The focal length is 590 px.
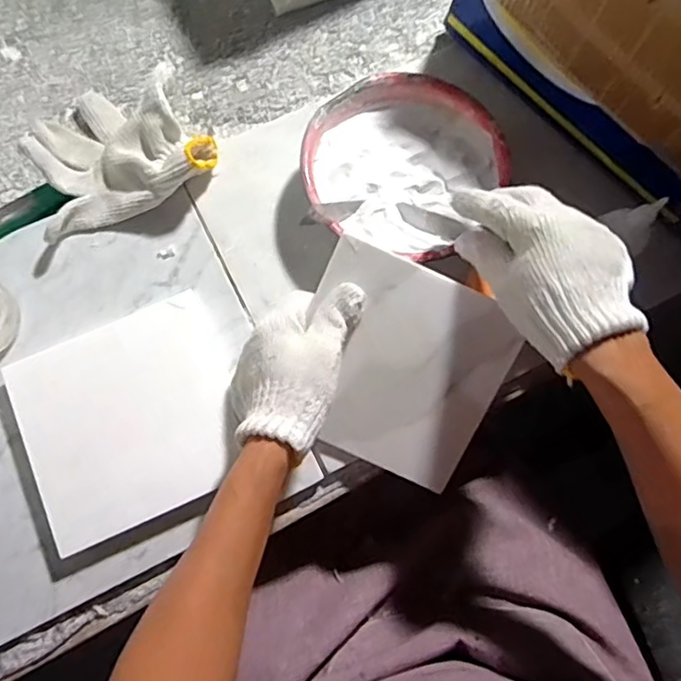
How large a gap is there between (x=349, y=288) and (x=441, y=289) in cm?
6.8

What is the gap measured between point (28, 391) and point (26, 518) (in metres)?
0.10

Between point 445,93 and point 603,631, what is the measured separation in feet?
1.54

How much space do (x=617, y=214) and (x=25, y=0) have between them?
592 millimetres

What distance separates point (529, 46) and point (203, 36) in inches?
12.05

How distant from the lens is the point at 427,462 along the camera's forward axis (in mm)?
453

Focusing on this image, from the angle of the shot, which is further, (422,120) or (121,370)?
(422,120)

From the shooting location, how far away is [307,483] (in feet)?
1.52

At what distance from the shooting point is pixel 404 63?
56.9 centimetres

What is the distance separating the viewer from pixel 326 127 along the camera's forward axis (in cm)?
49.0

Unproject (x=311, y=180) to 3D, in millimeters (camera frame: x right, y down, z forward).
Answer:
(-24, -131, 474)

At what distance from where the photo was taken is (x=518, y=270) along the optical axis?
14.78 inches

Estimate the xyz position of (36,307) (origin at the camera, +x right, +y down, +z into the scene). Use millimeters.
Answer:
(-254, -28, 480)

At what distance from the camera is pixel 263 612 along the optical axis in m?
0.51

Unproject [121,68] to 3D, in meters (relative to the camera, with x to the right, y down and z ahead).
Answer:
(-0.212, -0.262, 0.556)

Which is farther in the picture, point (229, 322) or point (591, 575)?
point (591, 575)

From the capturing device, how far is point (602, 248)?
0.37 meters

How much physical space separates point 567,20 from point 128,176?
370 millimetres

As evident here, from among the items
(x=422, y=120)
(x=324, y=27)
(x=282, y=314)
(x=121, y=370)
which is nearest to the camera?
(x=282, y=314)

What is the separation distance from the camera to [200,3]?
0.58 m

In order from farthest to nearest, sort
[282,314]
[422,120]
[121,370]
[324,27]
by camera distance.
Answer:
[324,27] → [422,120] → [121,370] → [282,314]

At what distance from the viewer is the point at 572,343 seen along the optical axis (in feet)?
1.16
